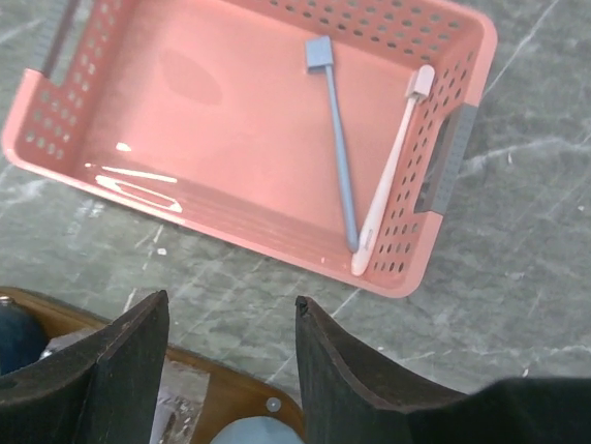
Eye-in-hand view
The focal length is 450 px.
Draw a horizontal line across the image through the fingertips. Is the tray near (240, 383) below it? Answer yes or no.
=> yes
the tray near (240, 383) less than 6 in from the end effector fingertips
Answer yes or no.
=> no
